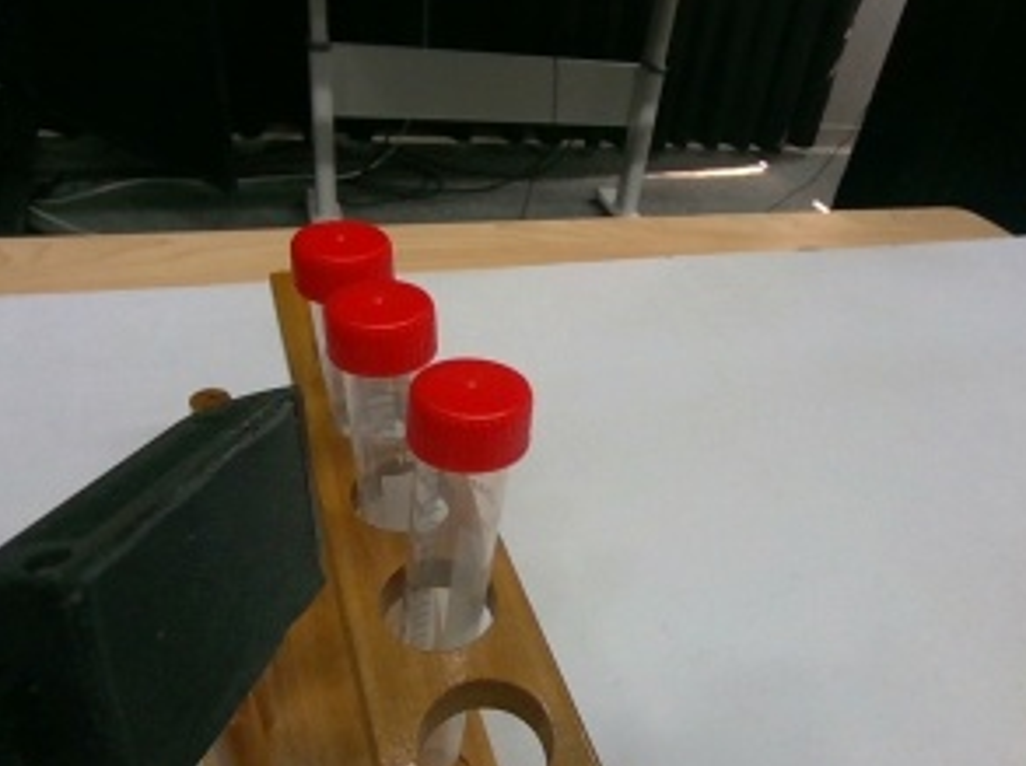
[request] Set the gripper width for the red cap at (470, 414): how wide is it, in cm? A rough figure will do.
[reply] 2 centimetres
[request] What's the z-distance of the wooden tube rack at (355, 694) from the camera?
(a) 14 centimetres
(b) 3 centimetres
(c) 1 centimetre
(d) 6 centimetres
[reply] a
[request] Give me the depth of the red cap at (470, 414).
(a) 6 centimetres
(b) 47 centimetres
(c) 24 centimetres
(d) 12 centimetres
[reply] d
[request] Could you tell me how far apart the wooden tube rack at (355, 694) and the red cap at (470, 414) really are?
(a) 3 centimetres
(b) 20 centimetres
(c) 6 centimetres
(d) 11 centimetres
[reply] c
